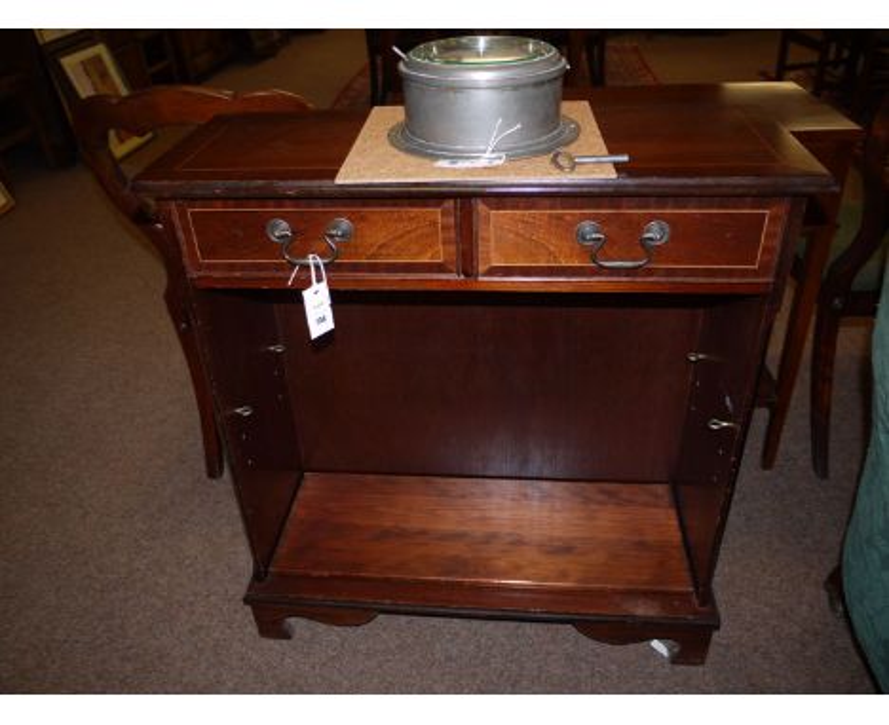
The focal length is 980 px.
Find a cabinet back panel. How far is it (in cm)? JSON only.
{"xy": [492, 384], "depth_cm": 159.8}
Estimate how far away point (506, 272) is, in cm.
114.1
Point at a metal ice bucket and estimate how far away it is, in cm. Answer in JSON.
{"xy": [483, 97], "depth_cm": 108.6}
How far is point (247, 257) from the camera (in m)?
1.17
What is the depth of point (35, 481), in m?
1.90
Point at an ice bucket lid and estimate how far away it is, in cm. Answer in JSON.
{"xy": [483, 59], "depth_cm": 110.4}
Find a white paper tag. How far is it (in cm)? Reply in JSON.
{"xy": [318, 302], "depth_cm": 116.8}
